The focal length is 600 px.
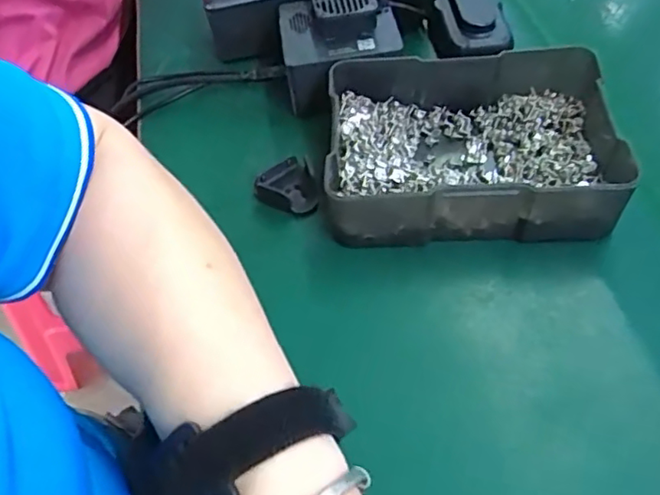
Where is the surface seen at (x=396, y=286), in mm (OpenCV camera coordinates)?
(37, 21, 330)

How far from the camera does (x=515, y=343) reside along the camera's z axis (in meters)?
0.305

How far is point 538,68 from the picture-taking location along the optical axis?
0.371 meters

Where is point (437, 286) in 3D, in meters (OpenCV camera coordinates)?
(0.059, 0.022, 0.328)

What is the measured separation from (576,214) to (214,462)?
22.2cm

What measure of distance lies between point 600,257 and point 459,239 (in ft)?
0.255

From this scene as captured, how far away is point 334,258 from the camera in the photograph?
0.343 meters

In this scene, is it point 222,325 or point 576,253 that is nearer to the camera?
point 222,325

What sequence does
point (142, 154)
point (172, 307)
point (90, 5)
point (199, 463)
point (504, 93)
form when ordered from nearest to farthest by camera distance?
point (199, 463), point (172, 307), point (142, 154), point (504, 93), point (90, 5)

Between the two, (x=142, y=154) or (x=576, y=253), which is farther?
(x=576, y=253)

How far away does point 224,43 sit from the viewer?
441mm

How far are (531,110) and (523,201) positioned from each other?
0.098 meters

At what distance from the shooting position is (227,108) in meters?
0.433

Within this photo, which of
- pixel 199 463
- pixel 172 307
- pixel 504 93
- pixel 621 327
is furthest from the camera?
pixel 504 93

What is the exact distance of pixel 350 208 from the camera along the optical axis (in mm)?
314

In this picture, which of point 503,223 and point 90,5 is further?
point 90,5

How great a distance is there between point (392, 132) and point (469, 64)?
64 millimetres

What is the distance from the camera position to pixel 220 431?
20.7 cm

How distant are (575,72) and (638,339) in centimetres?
16.6

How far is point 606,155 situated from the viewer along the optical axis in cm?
34.0

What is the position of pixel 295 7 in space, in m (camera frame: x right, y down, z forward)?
(-0.024, -0.166, 0.411)

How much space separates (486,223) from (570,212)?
4.3cm

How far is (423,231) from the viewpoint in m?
0.334
